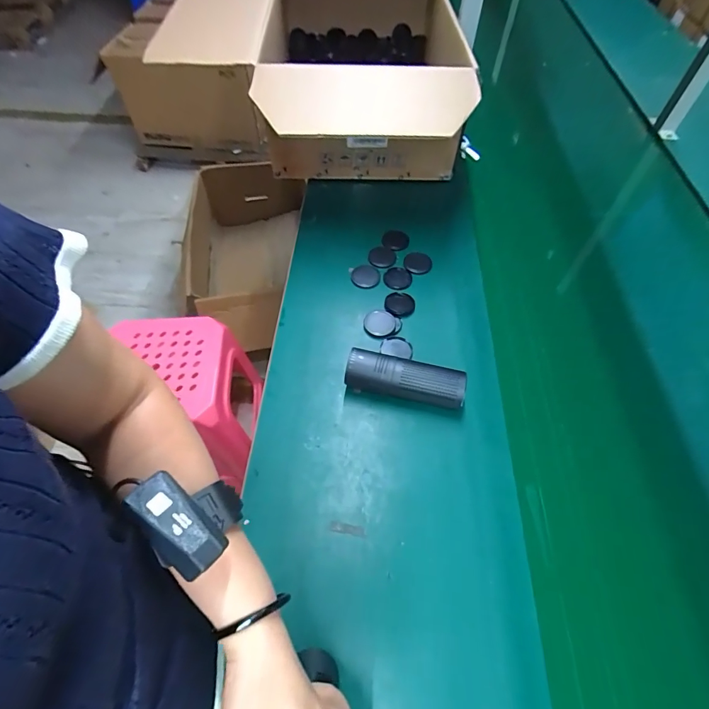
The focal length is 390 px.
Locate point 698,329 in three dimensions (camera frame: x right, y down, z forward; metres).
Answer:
(0.981, -0.071, 1.121)

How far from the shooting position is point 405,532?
0.477m

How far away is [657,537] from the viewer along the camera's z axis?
2.774 ft

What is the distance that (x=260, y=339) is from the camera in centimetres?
120.8

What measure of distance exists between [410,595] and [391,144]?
78.6 centimetres

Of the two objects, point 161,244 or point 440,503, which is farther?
point 161,244

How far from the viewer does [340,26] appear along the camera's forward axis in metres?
1.101

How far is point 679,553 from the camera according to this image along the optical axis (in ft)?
2.706

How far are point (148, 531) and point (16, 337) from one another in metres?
0.136

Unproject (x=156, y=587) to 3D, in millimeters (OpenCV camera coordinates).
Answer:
(-137, 161, 271)

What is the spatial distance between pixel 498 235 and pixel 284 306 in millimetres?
550

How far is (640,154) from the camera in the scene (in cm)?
114.4

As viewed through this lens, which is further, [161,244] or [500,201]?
[161,244]

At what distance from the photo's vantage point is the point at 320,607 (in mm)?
429

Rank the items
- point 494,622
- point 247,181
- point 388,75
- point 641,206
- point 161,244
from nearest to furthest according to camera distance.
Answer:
point 494,622, point 388,75, point 641,206, point 247,181, point 161,244

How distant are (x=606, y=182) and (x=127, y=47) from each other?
2.196m

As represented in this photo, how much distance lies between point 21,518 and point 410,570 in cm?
41.5

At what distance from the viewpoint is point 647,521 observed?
2.804 feet

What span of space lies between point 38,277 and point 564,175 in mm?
1203

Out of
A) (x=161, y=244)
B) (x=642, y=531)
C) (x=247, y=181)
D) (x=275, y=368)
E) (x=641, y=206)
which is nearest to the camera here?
(x=275, y=368)

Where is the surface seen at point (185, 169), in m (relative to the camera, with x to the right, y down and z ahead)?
(-0.837, -0.915, 1.947)

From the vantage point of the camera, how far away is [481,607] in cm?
45.7

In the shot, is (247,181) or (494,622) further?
(247,181)
